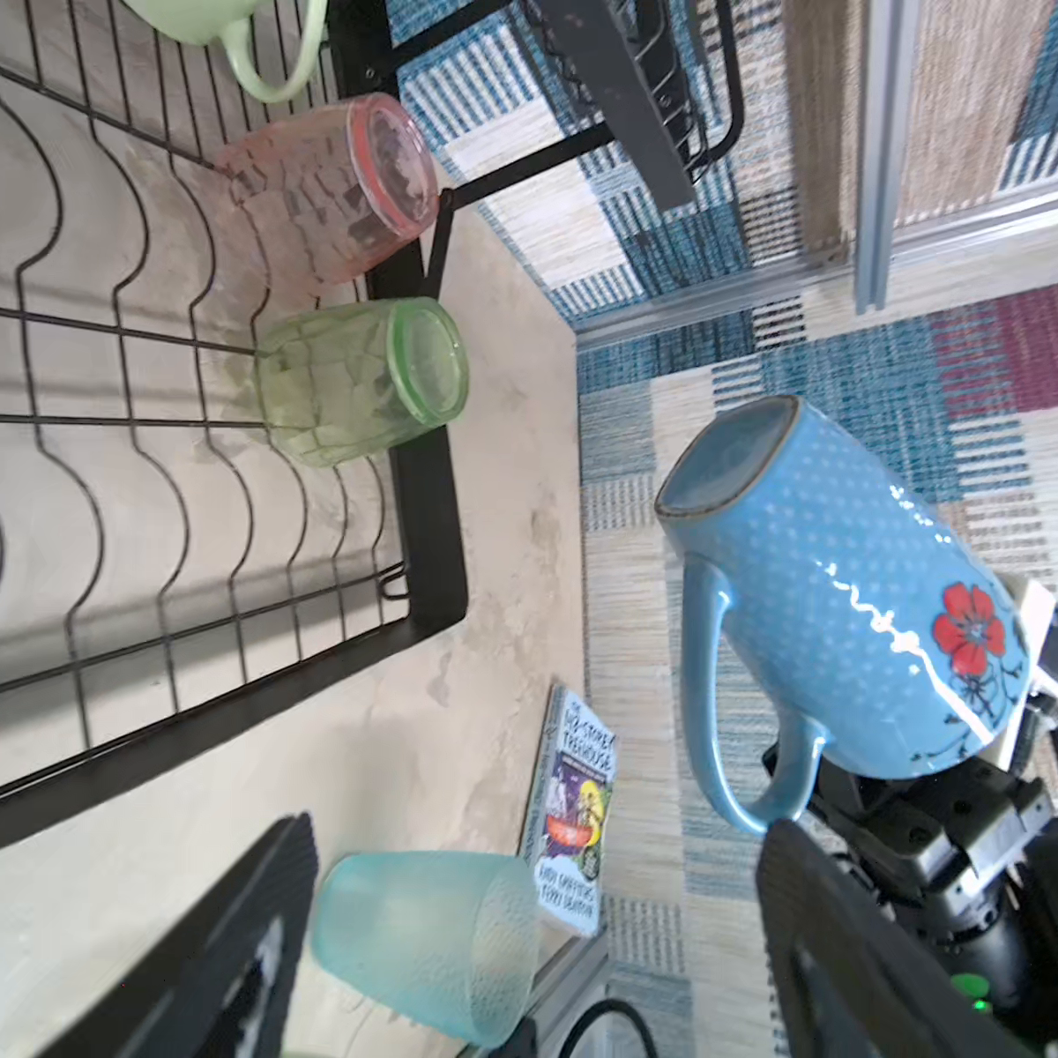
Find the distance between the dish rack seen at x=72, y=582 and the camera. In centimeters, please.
approx. 24.5 cm
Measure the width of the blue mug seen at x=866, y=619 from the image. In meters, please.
approx. 0.086 m
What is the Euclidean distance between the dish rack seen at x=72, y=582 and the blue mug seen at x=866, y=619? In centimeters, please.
approx. 29.6 cm
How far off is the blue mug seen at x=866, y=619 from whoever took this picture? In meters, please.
approx. 0.166 m
